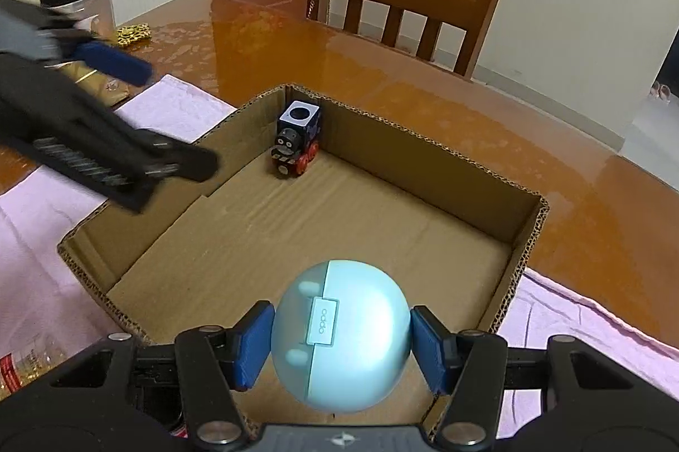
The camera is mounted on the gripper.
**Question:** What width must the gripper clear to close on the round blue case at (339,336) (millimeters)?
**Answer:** It measures about 45 mm.

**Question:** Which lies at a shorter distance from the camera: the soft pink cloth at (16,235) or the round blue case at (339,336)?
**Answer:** The round blue case is closest.

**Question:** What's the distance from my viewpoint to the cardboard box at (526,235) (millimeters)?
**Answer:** About 281 mm from the camera.

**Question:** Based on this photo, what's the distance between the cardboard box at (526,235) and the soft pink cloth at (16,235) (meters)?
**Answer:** approx 0.451 m

